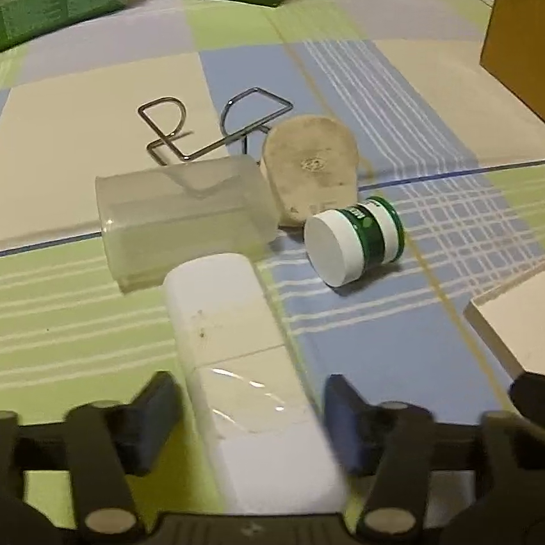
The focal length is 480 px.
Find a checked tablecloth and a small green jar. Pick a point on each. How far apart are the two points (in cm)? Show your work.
Checked tablecloth: at (8, 310), depth ≈ 19.2 cm
Small green jar: at (356, 238), depth ≈ 18.6 cm
Difference across the image ≈ 15.2 cm
Depth difference = 19.2 − 18.6 = 0.6 cm
Total distance = √(difference across the image² + depth difference²) = √(15.2² + 0.6²) = 15.2 cm
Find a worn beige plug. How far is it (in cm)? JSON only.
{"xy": [312, 168], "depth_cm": 21.0}
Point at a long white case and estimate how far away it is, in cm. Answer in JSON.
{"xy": [244, 367], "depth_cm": 15.4}
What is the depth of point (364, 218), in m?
0.191
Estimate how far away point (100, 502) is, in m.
0.065
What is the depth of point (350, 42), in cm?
36.2
